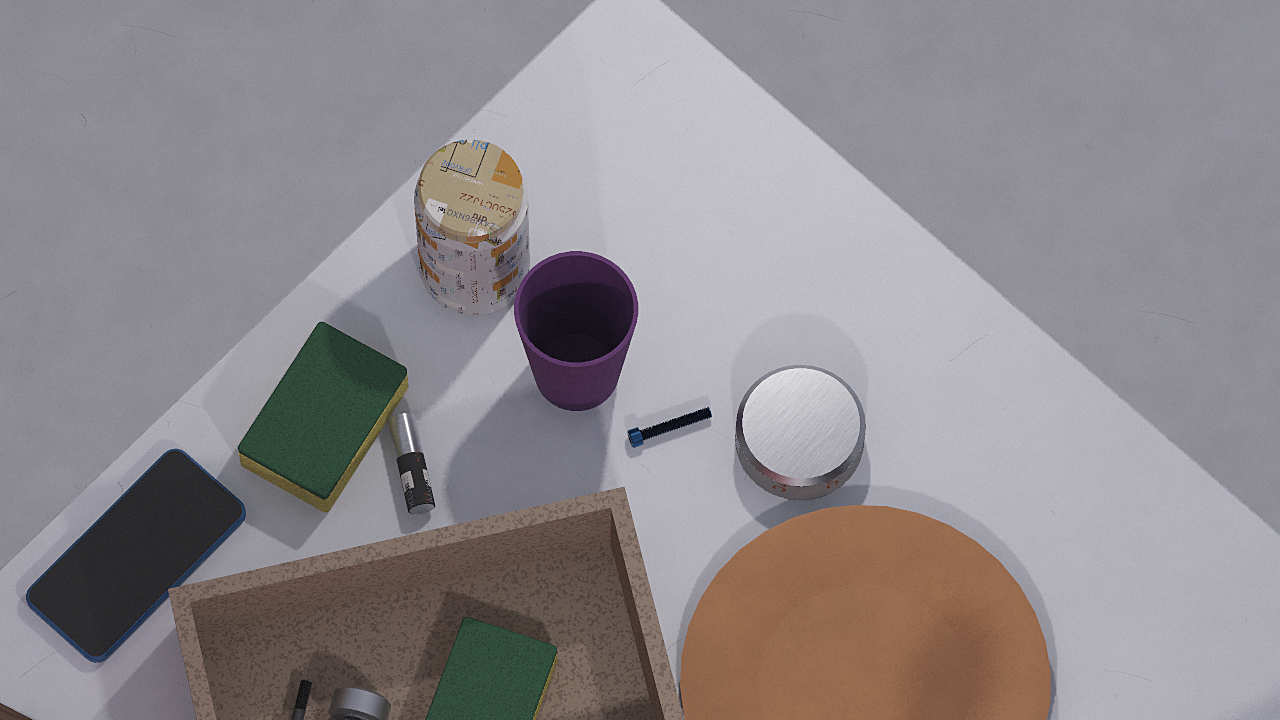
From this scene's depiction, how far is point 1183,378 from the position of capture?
450.8 cm

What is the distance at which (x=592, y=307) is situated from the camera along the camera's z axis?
3810 millimetres

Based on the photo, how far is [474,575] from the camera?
3.787 m

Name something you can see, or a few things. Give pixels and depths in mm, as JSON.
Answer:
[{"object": "bolt", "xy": [666, 426], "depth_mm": 3818}, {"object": "sponge", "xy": [323, 416], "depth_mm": 3795}]

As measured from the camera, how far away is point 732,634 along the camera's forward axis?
376.5 cm

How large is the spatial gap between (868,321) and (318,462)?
14.97 inches

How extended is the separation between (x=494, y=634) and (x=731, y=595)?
0.157m

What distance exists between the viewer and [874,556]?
12.421 ft

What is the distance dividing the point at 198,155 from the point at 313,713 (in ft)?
3.010

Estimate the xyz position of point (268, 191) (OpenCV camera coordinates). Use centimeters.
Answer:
(-29.2, -13.2, 456.0)

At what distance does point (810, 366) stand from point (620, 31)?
286 millimetres

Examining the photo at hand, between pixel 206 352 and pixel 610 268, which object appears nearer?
pixel 610 268

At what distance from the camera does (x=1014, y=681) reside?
12.314ft

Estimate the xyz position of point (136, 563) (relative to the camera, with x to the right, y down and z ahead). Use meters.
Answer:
(-0.328, 0.133, 3.783)

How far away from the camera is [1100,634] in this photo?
3778mm

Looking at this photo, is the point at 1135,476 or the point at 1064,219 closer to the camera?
the point at 1135,476

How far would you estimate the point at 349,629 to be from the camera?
3773mm
